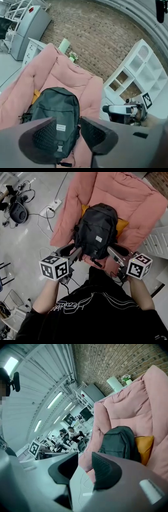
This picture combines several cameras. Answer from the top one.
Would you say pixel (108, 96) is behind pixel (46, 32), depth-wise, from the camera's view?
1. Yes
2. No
2. No
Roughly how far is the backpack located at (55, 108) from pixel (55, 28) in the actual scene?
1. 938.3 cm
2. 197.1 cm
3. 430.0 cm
2. 197.1 cm
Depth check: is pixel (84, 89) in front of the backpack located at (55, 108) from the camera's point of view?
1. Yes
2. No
2. No
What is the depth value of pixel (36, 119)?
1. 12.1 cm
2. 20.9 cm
2. 20.9 cm
